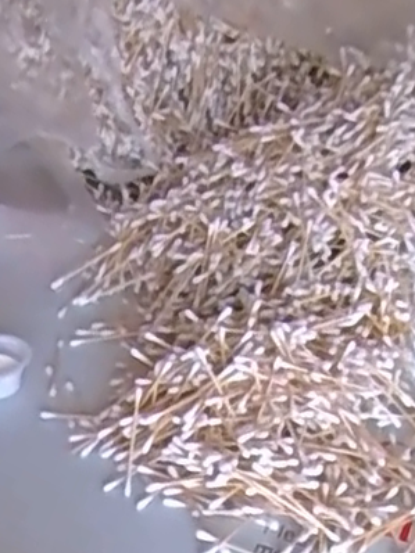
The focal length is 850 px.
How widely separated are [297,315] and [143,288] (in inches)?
7.12

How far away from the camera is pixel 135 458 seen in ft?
1.866

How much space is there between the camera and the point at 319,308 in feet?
2.092

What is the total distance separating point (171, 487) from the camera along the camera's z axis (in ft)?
1.810

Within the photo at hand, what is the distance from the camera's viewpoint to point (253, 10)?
84.9 cm

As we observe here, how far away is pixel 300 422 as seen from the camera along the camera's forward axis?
58.0cm

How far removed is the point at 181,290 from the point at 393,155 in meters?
0.210

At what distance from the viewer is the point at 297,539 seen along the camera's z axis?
52.7 centimetres

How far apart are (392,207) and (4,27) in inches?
19.75

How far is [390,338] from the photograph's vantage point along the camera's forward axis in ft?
2.150

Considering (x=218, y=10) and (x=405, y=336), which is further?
(x=218, y=10)

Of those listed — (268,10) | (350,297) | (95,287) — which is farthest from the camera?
(268,10)

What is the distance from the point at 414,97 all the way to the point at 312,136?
90 millimetres

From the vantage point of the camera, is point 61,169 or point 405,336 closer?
point 405,336

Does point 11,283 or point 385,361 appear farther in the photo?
point 11,283

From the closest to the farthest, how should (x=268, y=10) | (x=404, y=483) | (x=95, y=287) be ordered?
1. (x=404, y=483)
2. (x=95, y=287)
3. (x=268, y=10)

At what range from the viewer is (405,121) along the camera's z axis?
0.687 metres

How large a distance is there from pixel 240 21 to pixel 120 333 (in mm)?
370

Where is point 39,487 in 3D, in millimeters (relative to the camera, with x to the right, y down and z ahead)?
(-113, 142, 567)

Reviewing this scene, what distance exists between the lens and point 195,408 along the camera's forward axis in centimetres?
55.8

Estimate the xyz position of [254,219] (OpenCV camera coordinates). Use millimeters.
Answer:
(39, -47, 703)

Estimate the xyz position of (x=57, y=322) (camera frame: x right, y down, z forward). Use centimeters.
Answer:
(-12.8, 3.9, 72.5)

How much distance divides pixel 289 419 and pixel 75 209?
0.395 m
